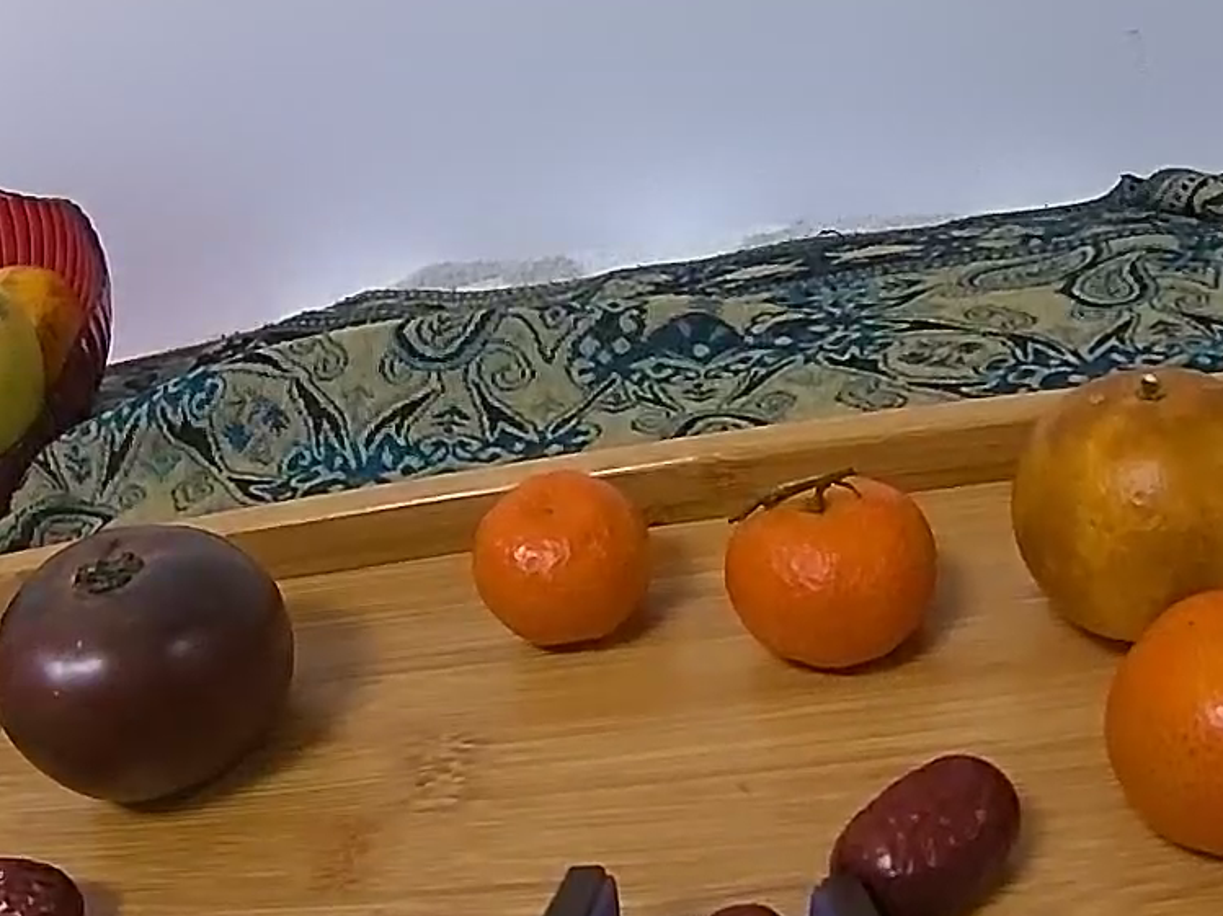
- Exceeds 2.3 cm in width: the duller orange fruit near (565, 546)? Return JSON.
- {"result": true}
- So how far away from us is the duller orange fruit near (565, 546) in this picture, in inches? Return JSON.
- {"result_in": 9}
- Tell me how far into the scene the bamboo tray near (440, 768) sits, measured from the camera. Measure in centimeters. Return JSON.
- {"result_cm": 23}
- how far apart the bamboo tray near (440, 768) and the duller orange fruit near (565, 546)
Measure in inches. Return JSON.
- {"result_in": 2}
